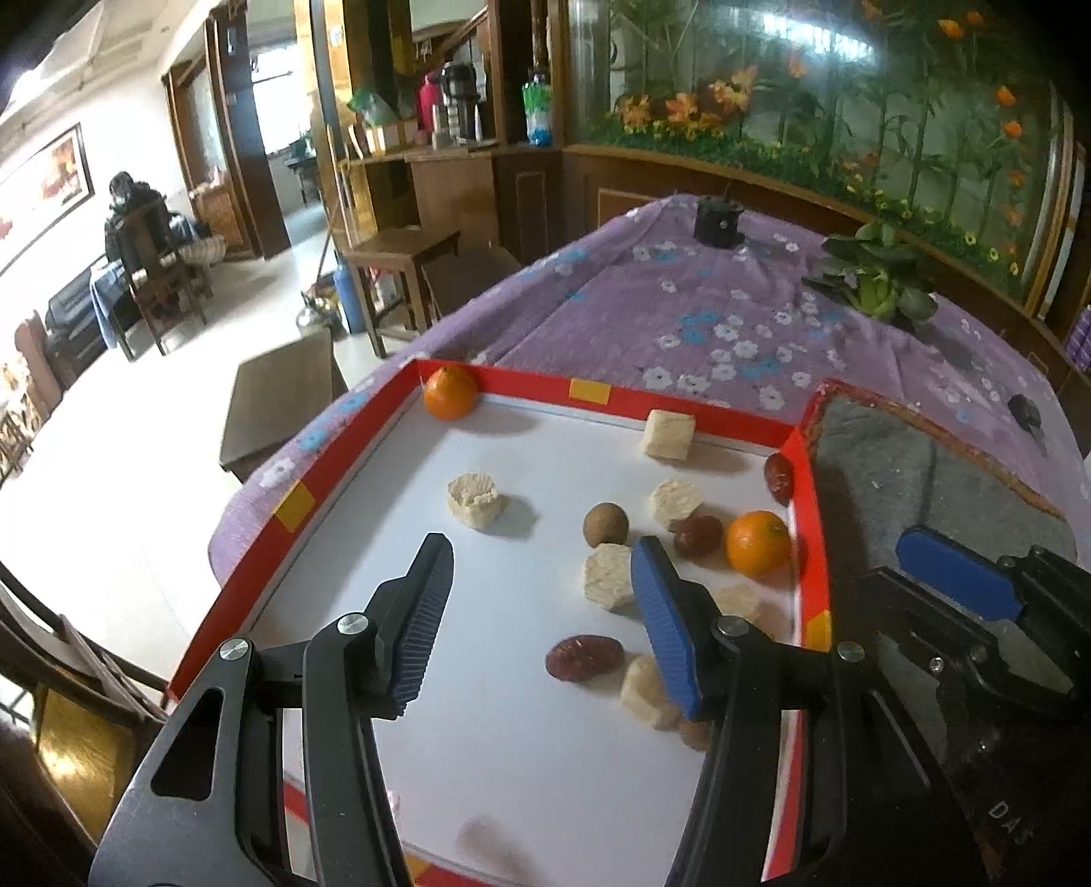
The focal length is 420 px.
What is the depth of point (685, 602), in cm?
8.4
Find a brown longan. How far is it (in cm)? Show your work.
Location: (604, 523)
Edges: (583, 525), (629, 525)
Apparent size = 629 − 583 = 46 px
True size ≈ 2.1 cm
Distance = focal length × true size ÷ apparent size = 420 × 2.1 ÷ 46 = 19.2 cm
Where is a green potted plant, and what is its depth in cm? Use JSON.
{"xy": [875, 272], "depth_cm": 33.3}
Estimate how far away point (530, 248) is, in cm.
149.1
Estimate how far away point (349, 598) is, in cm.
17.7
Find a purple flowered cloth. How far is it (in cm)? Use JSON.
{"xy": [682, 320], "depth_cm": 35.4}
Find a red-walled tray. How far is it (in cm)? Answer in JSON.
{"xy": [682, 403], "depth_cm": 23.8}
